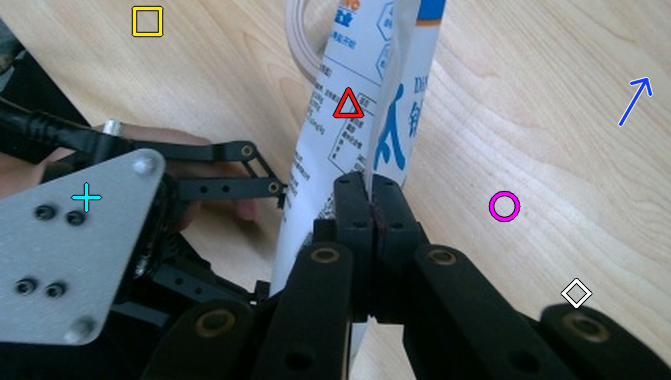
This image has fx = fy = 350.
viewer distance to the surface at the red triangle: 13.2 cm
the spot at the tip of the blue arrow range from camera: 26.2 cm
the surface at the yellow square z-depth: 27.0 cm
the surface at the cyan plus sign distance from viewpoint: 11.4 cm
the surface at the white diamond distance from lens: 26.3 cm
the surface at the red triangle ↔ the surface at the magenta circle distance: 18.8 cm
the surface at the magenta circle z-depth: 26.4 cm
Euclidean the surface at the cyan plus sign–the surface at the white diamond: 31.7 cm
